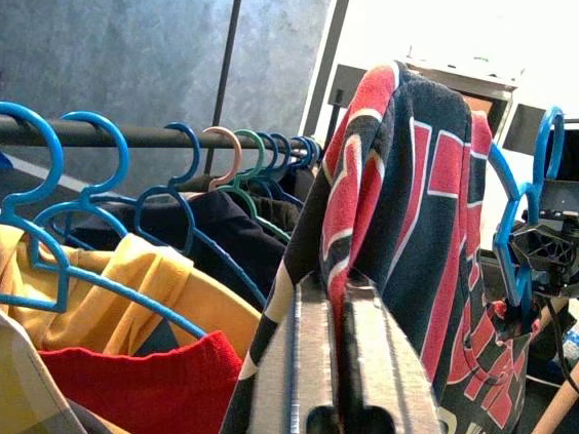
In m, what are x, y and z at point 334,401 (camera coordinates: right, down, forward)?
(0.007, 0.029, 0.065)

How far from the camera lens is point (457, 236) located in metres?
0.123

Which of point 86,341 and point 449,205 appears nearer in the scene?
point 449,205

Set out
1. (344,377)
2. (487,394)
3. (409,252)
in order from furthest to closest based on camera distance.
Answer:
(487,394), (409,252), (344,377)

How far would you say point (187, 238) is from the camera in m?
0.373

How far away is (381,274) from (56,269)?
0.226 meters

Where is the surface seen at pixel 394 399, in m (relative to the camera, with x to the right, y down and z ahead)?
(0.016, 0.028, 0.063)

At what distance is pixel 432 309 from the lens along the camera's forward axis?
0.120 meters

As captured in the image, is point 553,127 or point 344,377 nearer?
point 344,377

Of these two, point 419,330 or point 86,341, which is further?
point 86,341

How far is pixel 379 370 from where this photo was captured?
0.067m

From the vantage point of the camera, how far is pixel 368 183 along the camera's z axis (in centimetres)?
9.8

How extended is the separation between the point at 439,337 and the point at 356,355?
0.208 ft

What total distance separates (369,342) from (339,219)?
0.088 ft

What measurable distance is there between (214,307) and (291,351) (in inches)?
8.81

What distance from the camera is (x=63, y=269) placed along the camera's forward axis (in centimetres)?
25.1

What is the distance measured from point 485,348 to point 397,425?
0.194m

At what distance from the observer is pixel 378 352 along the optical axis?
70 millimetres

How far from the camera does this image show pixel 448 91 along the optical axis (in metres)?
0.120

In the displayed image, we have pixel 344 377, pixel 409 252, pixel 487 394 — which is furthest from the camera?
pixel 487 394

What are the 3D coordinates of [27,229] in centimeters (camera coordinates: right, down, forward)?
(-15.0, 0.7, 24.3)

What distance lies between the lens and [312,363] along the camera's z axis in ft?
0.224

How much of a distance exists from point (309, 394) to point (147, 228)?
33.9 cm
